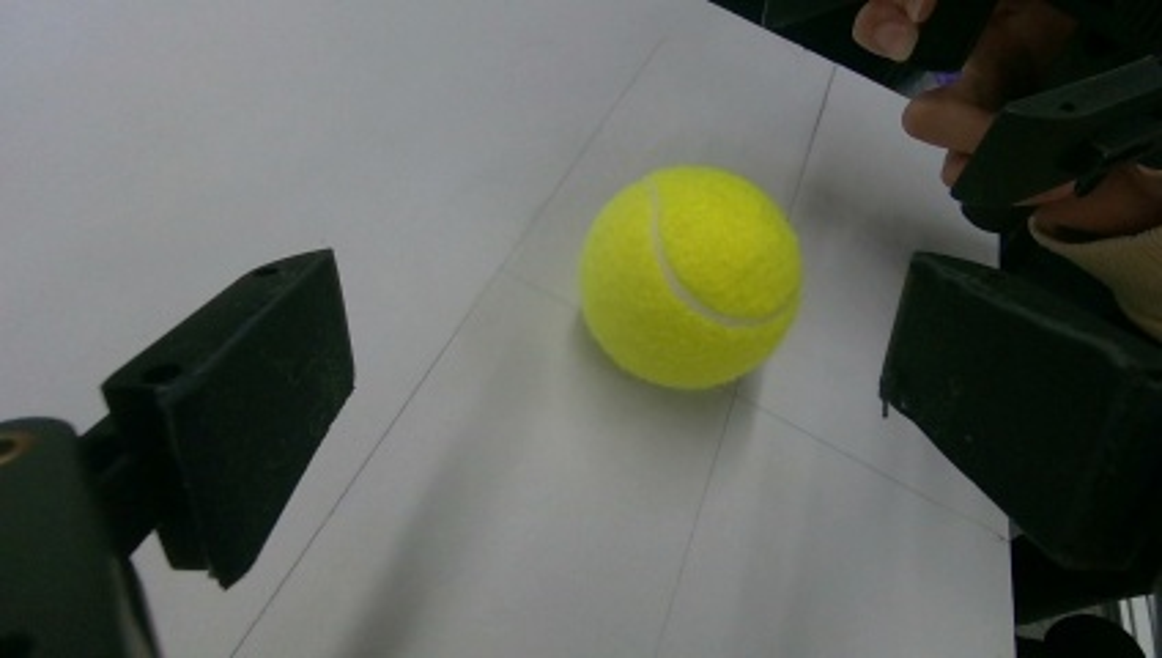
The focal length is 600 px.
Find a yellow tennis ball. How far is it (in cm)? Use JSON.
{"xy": [691, 270], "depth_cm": 15.1}
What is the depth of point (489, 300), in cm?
20.1
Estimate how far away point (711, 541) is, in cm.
17.7
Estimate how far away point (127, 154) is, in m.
0.192
